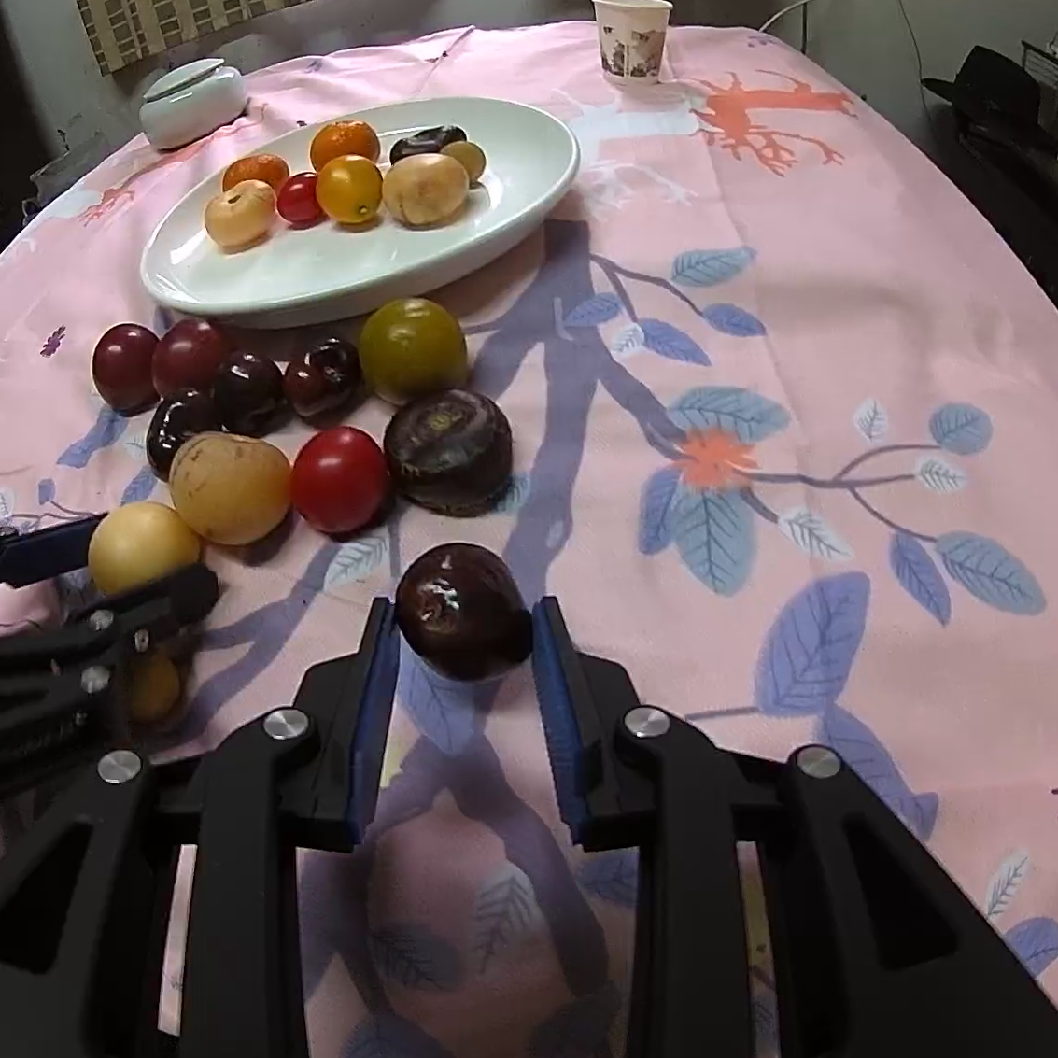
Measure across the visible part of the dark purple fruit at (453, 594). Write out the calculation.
True size ≈ 3.1 cm
Endpoints: (433, 548), (490, 676)
Size in the image = √((490 − 433)² + (676 − 548)²) = 140 px
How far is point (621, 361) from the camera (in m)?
0.21
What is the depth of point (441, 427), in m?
0.18
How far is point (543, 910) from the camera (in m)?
0.09
